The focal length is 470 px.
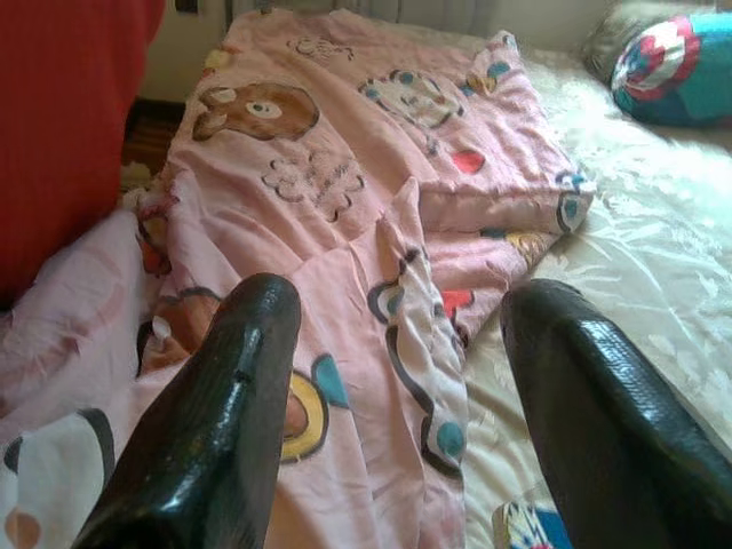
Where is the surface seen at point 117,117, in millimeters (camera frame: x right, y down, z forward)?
(-237, -149, 435)

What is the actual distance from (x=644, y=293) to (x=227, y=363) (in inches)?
25.98

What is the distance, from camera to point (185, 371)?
68 mm

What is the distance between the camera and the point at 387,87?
86.9 cm

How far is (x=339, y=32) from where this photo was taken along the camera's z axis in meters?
1.008

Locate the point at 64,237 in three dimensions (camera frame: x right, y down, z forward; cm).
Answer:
(-28.6, -3.5, 43.3)

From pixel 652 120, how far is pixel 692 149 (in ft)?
0.370

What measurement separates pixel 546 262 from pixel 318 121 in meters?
0.401

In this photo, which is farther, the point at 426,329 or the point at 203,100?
the point at 203,100

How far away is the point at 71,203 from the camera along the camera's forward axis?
42.1 cm

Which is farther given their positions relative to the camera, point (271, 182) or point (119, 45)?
point (271, 182)

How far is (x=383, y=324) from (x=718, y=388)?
401 mm

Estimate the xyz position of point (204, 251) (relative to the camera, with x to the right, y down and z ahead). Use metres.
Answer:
(-0.163, -0.023, 0.461)

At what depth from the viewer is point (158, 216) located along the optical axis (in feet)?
1.615

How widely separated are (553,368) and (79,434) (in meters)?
0.291

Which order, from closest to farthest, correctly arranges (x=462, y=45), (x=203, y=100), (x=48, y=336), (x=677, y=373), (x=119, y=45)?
(x=48, y=336), (x=119, y=45), (x=677, y=373), (x=203, y=100), (x=462, y=45)

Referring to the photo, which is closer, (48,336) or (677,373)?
(48,336)

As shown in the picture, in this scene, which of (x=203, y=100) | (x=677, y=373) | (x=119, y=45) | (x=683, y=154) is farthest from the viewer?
(x=683, y=154)

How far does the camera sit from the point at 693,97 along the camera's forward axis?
0.982 meters

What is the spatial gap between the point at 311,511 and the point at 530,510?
0.198m

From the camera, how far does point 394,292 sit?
0.417 metres

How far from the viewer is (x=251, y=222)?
518 mm

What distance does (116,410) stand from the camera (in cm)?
29.5
